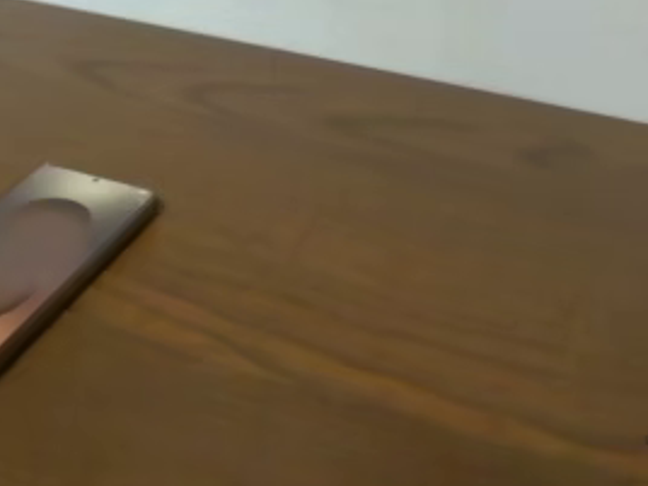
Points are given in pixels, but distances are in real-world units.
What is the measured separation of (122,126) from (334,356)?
233mm

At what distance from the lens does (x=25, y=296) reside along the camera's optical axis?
0.35 metres

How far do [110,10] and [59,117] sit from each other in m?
0.19

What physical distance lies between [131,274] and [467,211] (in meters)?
0.19

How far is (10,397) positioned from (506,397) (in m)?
0.20

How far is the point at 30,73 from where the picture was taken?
0.54 metres

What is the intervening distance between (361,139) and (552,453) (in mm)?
253

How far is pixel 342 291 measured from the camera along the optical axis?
0.39 m

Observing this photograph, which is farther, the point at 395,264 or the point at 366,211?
the point at 366,211

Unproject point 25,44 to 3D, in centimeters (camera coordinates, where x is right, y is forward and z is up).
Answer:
(-23.2, 58.4, 15.4)

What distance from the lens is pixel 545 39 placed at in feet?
1.92

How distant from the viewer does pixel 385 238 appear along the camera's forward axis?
425 millimetres

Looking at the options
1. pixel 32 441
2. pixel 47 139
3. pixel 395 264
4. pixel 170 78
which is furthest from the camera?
pixel 170 78

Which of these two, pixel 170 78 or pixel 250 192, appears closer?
pixel 250 192

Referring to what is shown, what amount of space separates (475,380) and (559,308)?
0.239 feet

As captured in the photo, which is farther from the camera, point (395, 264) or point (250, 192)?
point (250, 192)

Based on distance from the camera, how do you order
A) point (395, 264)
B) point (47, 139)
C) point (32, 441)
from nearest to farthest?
point (32, 441), point (395, 264), point (47, 139)

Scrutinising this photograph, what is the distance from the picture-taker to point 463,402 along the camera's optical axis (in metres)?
0.34

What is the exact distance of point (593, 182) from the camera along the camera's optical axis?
494mm

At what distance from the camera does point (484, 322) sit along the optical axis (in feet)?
1.23

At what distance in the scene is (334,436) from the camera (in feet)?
1.03

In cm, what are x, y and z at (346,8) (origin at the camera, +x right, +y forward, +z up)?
(1.8, 60.1, 18.3)

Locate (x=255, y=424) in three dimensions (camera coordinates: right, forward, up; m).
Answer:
(-0.028, 0.313, -0.071)
